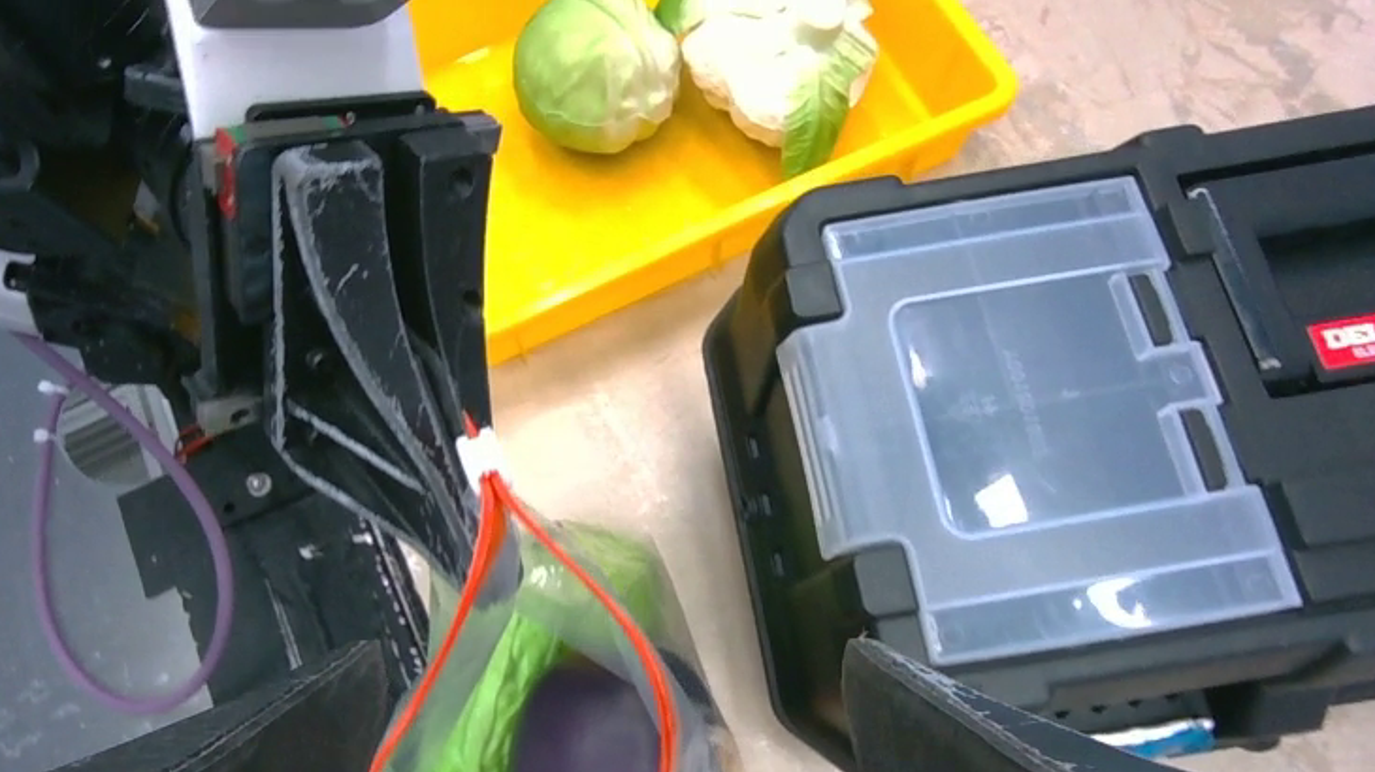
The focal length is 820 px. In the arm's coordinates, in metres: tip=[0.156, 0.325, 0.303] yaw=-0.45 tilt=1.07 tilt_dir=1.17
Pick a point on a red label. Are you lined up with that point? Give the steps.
Red label: pixel (1358, 341)
Going straight down, the gripper lands at: (634, 684)
Gap right in the picture ≈ 0.219 m
Gap up in the picture ≈ 0.096 m
Picture right, in the arm's axes = (cos(yaw), sin(yaw)) = (cos(-0.45), sin(-0.45)) = (0.900, -0.435)
Picture up, in the arm's axes = (-sin(yaw), cos(yaw)) = (0.435, 0.900)
Move = gap right * picture right + gap up * picture up = 0.219 * (0.900, -0.435) + 0.096 * (0.435, 0.900) = (0.239, -0.009) m
Goal = tip + move = (0.156, 0.325) + (0.239, -0.009) = (0.395, 0.316) m
Distance to move = sqrt(0.239^2 + (-0.009)^2) = 0.239 m
Lined up (within 0.02 m)? 0.239 >= 0.02, so no
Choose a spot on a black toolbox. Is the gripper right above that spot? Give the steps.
Black toolbox: pixel (1035, 464)
Going straight down, the gripper lands at: (634, 684)
Gap right in the picture ≈ 0.118 m
Gap up in the picture ≈ 0.060 m
Picture right, in the arm's axes = (cos(yaw), sin(yaw)) = (cos(-0.45), sin(-0.45)) = (0.900, -0.435)
Picture up, in the arm's axes = (-sin(yaw), cos(yaw)) = (0.435, 0.900)
Move = gap right * picture right + gap up * picture up = 0.118 * (0.900, -0.435) + 0.060 * (0.435, 0.900) = (0.132, 0.003) m
Goal = tip + move = (0.156, 0.325) + (0.132, 0.003) = (0.288, 0.328) m
Distance to move = sqrt(0.132^2 + 0.003^2) = 0.132 m
Lined up (within 0.02 m)? 0.132 >= 0.02, so no
